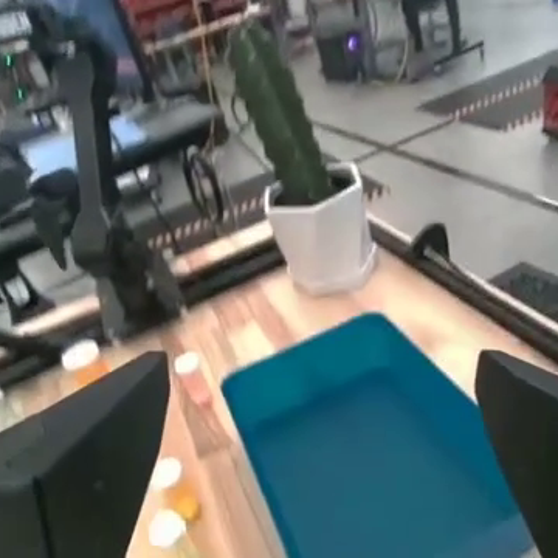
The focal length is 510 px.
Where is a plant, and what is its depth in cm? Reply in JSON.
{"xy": [265, 79], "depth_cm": 60.9}
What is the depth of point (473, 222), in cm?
278.1
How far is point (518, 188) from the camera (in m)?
2.96
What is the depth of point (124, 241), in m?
0.69
